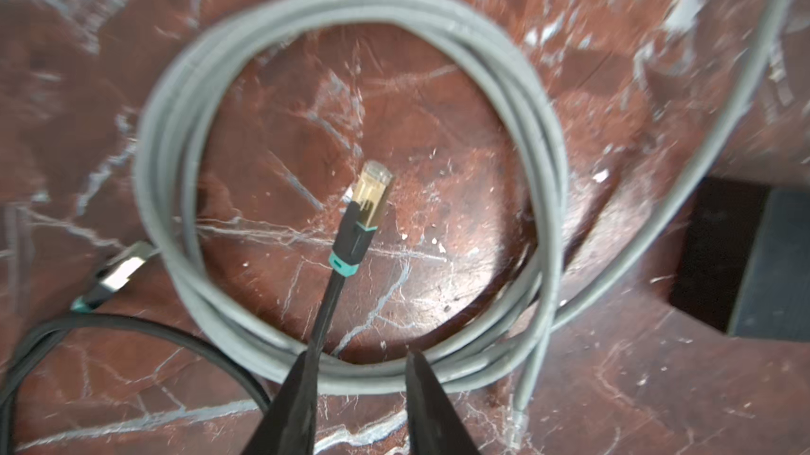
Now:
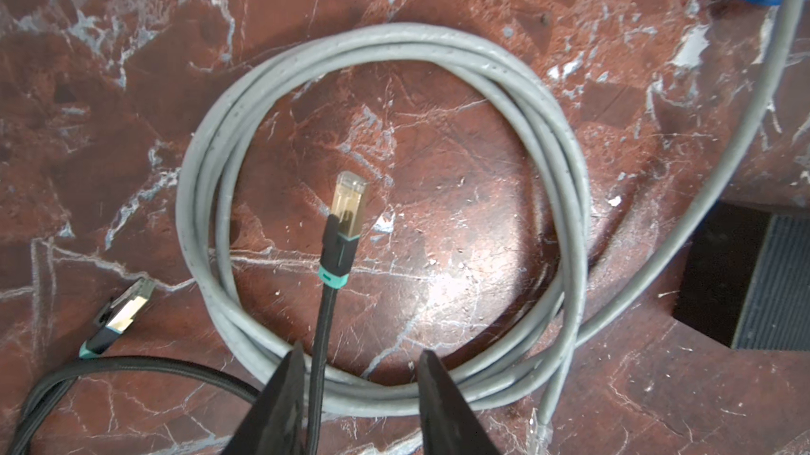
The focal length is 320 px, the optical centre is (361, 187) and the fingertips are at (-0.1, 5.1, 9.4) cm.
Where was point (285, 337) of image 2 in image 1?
[253, 310]
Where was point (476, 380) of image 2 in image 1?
[449, 362]
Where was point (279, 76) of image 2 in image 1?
[242, 38]
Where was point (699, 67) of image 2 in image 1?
[693, 31]
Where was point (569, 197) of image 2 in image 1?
[545, 171]
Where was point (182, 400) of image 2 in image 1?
[153, 370]
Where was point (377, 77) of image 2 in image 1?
[344, 42]
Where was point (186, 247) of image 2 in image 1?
[149, 215]
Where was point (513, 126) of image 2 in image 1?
[487, 94]
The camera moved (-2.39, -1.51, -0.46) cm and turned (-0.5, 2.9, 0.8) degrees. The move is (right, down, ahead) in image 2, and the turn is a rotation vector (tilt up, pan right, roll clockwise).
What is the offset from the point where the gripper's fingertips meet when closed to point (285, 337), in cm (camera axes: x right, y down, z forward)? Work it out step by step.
Same point in image 1: (253, 310)
Lens distortion: small
Without the rotation = (253, 310) rotated by (0.5, -2.9, -0.8) degrees = (237, 311)
Parallax in x = 237 - 285 = -48 px
Pixels from centre = 237 - 361 = -124 px
Depth = (focal length × move right - pixels from centre × move ahead) / parallax = (320 × (-2.39) - (-124) × (-0.46)) / (-48) = (-764.8 - 57.04) / (-48) = -821.84 / (-48) = 17.1 cm
Right of the camera ≈ -4.1 cm
Down from the camera ≈ 7.5 cm
Offset = (right, down, depth) - fingertips = (-4.1, 7.5, 17.1) - (-0.1, 5.1, 9.4) = (-4.0, 2.4, 7.7) cm
Between the fingers? no
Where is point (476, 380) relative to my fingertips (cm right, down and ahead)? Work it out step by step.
Same point in image 1: (449, 362)
Lens distortion: small
Without the rotation = (449, 362) rotated by (0.5, -2.9, -0.8) degrees = (434, 355)
Parallax in x = 434 - 476 = -42 px
Pixels from centre = 434 - 361 = 73 px
Depth = (focal length × move right - pixels from centre × move ahead) / parallax = (320 × (-2.39) - 73 × (-0.46)) / (-42) = (-764.8 - (-33.58)) / (-42) = -731.22 / (-42) = 17.4 cm
Right of the camera ≈ 6.3 cm
Down from the camera ≈ 9.9 cm
Offset = (right, down, depth) - fingertips = (6.3, 9.9, 17.4) - (-0.1, 5.1, 9.4) = (6.4, 4.8, 8.0) cm
Between the fingers? no
